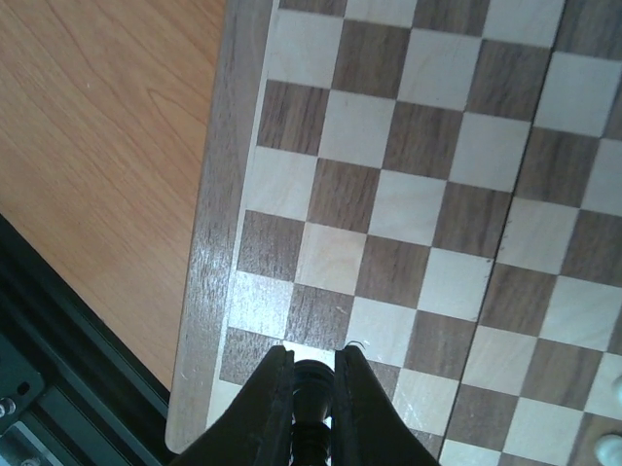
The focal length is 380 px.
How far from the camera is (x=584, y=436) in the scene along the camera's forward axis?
0.179m

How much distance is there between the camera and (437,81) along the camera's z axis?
0.540 feet

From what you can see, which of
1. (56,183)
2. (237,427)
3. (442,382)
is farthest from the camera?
(56,183)

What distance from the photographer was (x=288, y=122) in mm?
176

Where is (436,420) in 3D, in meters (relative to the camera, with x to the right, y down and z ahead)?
(0.062, 0.093, 0.187)

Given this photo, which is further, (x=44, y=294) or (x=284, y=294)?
(x=44, y=294)

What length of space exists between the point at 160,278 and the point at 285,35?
0.487 ft

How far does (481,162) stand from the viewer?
0.167 m

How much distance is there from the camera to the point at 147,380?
0.789 ft

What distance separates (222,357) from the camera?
0.652 feet

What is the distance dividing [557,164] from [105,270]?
24.3 centimetres

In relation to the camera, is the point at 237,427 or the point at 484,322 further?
the point at 484,322

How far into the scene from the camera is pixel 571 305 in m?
0.171

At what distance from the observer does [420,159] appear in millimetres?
170

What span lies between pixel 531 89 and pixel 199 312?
0.612ft

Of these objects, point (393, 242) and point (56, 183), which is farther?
point (56, 183)

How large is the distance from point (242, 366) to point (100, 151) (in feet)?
0.474

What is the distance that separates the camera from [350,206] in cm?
17.8

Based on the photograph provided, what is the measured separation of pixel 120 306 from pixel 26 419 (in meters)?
0.113

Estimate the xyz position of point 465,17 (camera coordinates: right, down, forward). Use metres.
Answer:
(0.065, -0.091, 0.159)

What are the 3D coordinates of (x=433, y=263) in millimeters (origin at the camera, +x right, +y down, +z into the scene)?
(57, 14, 176)

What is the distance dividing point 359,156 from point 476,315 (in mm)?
92

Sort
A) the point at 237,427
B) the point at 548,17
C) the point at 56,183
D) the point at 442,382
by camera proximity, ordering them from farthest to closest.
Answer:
the point at 56,183
the point at 442,382
the point at 548,17
the point at 237,427
